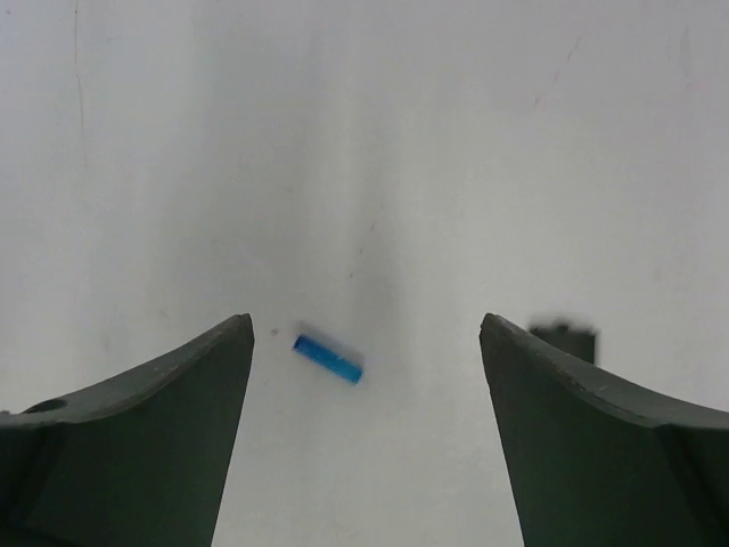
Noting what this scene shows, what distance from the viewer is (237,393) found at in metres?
0.132

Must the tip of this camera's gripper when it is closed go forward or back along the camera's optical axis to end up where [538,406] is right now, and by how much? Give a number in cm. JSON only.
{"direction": "back", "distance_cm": 5.0}

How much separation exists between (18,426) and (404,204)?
9.41 inches

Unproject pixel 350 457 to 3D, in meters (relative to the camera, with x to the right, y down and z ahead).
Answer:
(-0.011, 0.106, 0.260)

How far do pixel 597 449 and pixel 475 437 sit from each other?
0.197 metres

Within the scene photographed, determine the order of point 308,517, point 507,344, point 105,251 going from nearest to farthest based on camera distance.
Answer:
point 507,344 → point 308,517 → point 105,251

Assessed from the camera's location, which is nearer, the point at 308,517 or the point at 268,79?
the point at 308,517

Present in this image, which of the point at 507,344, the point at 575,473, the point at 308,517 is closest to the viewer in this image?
the point at 575,473

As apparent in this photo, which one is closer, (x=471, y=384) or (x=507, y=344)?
(x=507, y=344)

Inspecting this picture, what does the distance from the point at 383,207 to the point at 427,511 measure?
18.0 cm

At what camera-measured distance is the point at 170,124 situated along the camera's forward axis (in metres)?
0.287

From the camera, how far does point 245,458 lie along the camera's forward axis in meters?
0.262

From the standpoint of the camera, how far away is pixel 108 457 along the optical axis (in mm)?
69

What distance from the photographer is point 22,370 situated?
0.272m

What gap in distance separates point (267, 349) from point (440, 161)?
15.7 cm

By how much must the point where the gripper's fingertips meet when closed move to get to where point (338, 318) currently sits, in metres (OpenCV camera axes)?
(-0.017, 0.009, 0.119)

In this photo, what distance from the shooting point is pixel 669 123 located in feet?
0.900

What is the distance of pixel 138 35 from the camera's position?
0.971 ft

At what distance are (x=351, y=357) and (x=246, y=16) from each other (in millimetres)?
234

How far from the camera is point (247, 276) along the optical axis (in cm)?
27.3

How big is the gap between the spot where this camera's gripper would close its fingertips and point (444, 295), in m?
0.127

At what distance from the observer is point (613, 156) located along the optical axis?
10.76 inches

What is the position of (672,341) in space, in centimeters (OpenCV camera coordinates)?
(17.9, 3.9, 26.1)

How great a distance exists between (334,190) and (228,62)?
11.4 centimetres

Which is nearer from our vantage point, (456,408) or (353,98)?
(456,408)

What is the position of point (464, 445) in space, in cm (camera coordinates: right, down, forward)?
(5.5, 9.8, 25.8)

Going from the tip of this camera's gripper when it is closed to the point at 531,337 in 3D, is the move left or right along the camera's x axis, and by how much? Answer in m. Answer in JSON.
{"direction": "right", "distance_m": 0.045}
